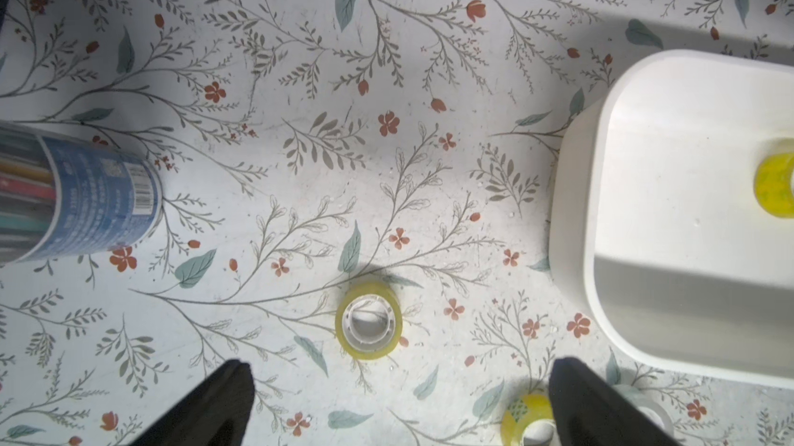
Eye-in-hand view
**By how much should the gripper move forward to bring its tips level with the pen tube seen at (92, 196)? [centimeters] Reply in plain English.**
About 9.3 centimeters, forward only.

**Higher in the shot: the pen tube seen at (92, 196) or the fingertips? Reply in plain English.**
The pen tube seen at (92, 196) is higher in the shot.

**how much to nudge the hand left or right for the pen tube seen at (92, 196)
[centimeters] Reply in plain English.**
Roughly 16.7 centimeters left for the pen tube seen at (92, 196).

